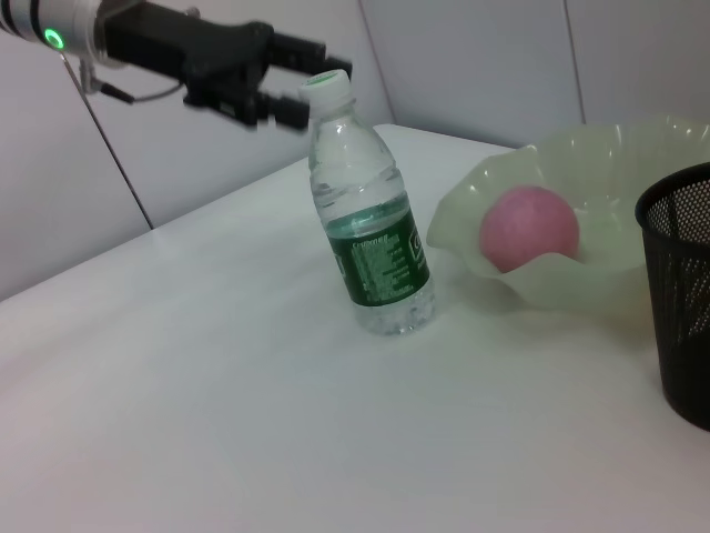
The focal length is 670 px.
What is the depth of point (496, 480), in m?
0.33
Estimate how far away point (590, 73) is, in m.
0.57
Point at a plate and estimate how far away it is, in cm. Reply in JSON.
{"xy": [621, 167], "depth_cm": 52.0}
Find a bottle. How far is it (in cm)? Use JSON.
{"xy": [372, 233], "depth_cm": 42.6}
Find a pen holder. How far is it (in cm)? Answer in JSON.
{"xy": [682, 301], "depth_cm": 28.9}
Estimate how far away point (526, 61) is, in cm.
64.1
